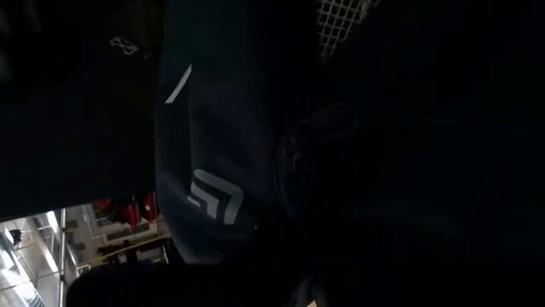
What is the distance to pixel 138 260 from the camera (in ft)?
10.28

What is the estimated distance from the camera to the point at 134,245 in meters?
3.17

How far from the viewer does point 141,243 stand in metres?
3.23

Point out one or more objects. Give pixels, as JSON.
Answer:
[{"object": "white logo", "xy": [209, 199]}]
